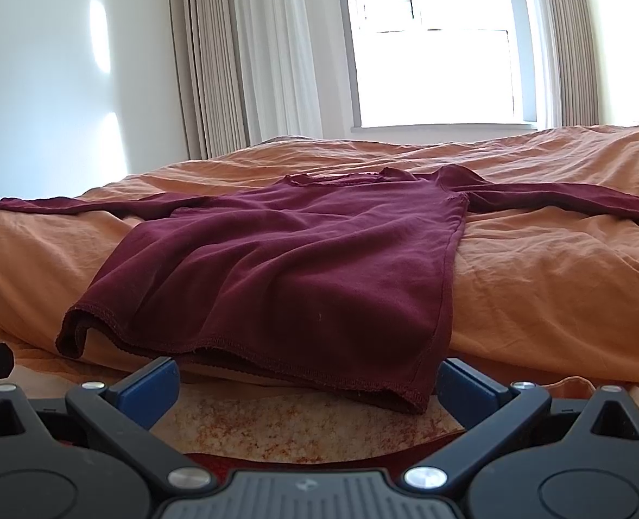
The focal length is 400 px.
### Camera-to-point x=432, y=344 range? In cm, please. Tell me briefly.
24.7 centimetres.

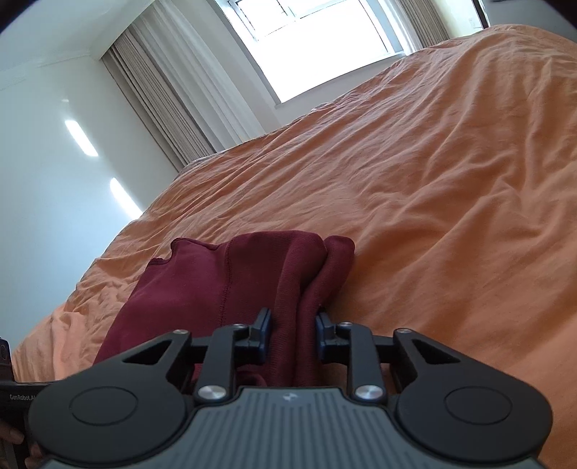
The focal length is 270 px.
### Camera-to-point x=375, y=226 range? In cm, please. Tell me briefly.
19.8 centimetres.

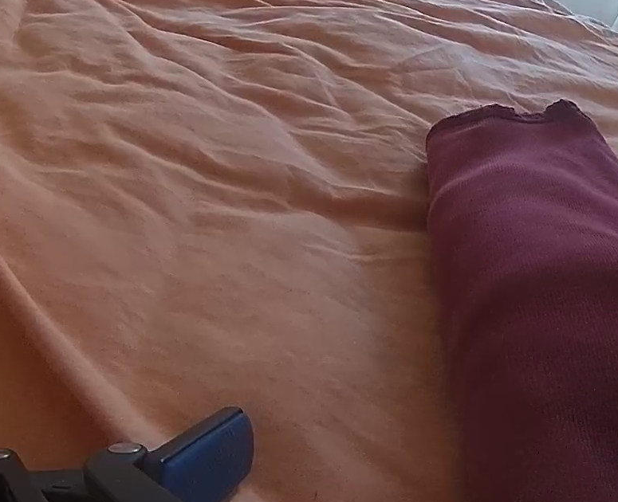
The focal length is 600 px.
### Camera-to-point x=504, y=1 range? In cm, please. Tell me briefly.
71.0 centimetres.

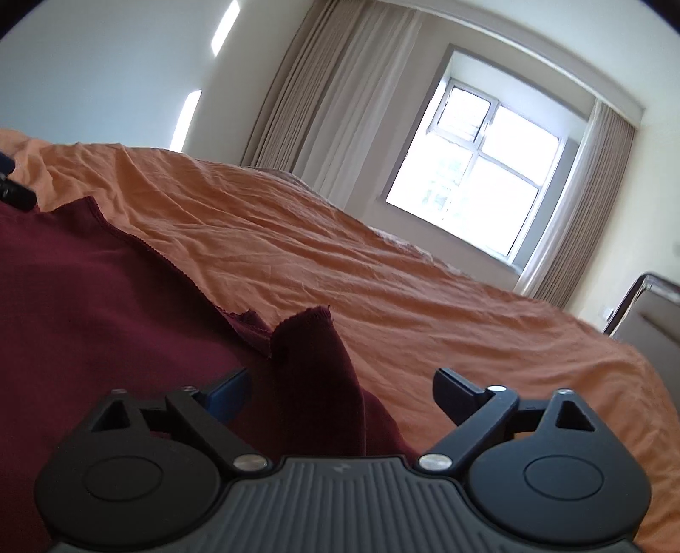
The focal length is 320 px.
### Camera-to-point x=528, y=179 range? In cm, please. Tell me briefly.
263.9 centimetres.

